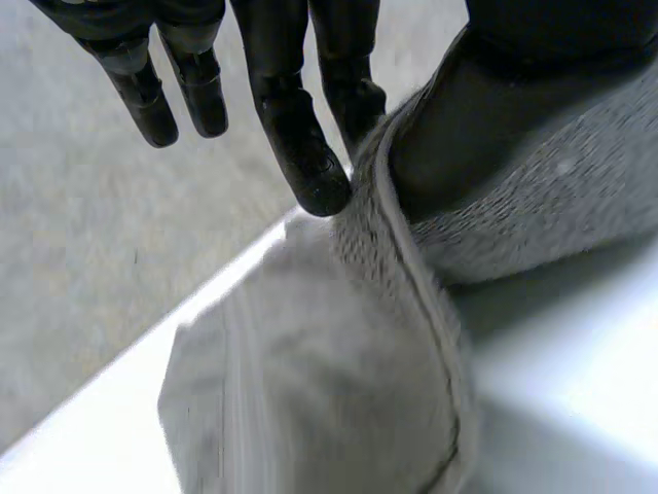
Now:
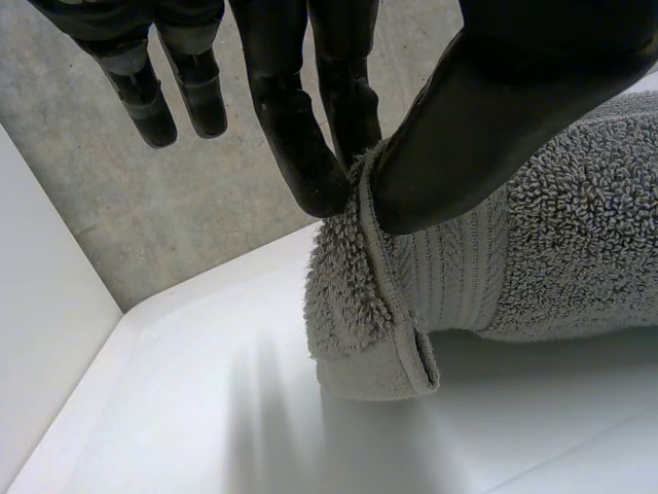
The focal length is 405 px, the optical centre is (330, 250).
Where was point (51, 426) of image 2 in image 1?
out of view
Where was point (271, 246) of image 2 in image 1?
[131, 351]
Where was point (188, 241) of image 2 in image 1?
[29, 378]
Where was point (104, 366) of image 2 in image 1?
out of view
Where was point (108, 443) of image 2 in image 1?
out of view
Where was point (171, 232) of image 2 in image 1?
[3, 376]
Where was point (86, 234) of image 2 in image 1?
out of view
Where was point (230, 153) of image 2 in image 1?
[54, 269]
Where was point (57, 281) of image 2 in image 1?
out of view
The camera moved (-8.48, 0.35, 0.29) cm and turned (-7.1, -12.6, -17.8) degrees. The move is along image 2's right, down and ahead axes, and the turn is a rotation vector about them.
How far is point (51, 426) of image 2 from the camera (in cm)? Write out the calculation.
Match in image 1: out of view, so can't triangulate
Estimated depth ≈ 38.3 cm
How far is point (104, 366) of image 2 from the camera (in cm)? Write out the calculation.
Match in image 1: out of view, so can't triangulate
Estimated depth ≈ 46.2 cm
